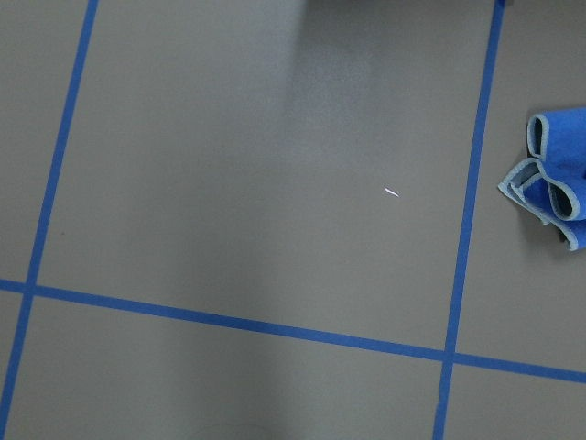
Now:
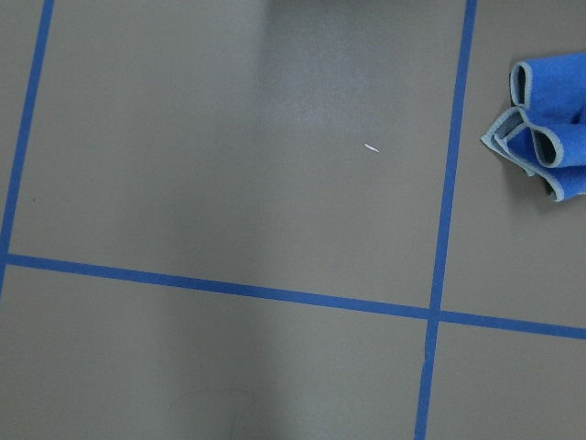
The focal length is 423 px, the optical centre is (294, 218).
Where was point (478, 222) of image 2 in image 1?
[493, 267]
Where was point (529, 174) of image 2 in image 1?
[544, 223]
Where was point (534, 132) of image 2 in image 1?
[550, 184]
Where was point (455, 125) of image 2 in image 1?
[473, 172]
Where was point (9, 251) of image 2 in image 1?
[37, 283]
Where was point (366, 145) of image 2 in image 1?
[386, 189]
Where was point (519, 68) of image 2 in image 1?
[536, 119]
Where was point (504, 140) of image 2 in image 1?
[520, 189]
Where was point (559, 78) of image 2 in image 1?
[575, 130]
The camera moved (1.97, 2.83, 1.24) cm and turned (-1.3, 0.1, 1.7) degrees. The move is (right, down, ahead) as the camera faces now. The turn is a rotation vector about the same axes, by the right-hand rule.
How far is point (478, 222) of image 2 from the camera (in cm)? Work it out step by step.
Match in image 1: (493, 267)
Lens distortion: small
Without the rotation = (493, 267) rotated by (1.3, -0.1, -1.7) degrees = (493, 251)
Parallax in y = 251 - 222 = 29 px
Pixels from centre = 251 - 218 = 33 px
Depth = (focal length · move down - pixels from centre · move ahead) / parallax = (423 · 2.83 - 33 · 1.24) / 29 = (1197.09 - 40.92) / 29 = 1156.17 / 29 = 39.9 cm
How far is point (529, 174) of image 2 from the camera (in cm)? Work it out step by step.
Match in image 1: (544, 223)
Lens distortion: small
Without the rotation = (544, 223) rotated by (1.3, -0.1, -1.7) degrees = (543, 206)
Parallax in y = 206 - 174 = 32 px
Pixels from centre = 206 - 218 = -12 px
Depth = (focal length · move down - pixels from centre · move ahead) / parallax = (423 · 2.83 - (-12) · 1.24) / 32 = (1197.09 - (-14.88)) / 32 = 1211.97 / 32 = 37.9 cm
